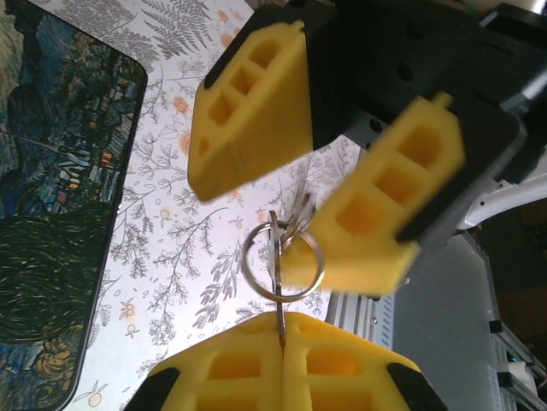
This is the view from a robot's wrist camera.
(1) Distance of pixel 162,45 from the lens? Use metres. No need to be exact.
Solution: 0.41m
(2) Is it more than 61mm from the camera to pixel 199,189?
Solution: yes
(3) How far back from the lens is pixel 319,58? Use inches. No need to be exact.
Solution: 5in
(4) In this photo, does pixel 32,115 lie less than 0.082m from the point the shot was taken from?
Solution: no
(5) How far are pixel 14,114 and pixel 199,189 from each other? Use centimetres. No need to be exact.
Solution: 15cm
